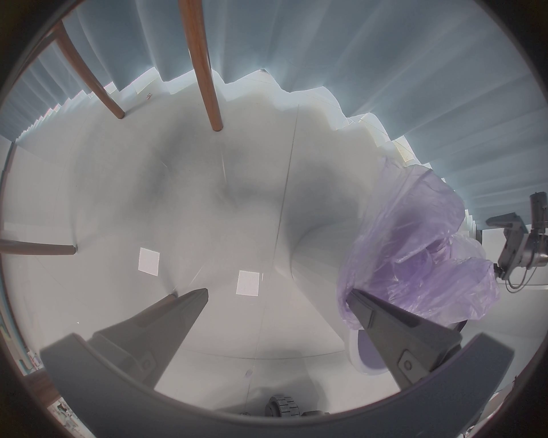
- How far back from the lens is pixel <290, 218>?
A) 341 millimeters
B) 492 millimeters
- A) 341 millimeters
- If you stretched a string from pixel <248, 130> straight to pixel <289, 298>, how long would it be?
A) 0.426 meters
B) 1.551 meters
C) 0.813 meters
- A) 0.426 meters
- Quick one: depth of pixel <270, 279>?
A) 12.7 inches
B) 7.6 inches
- A) 12.7 inches
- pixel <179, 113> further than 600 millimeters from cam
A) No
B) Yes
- A) No
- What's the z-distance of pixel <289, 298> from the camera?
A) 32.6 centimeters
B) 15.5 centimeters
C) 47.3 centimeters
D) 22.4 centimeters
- A) 32.6 centimeters
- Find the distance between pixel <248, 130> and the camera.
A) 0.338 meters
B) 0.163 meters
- A) 0.338 meters
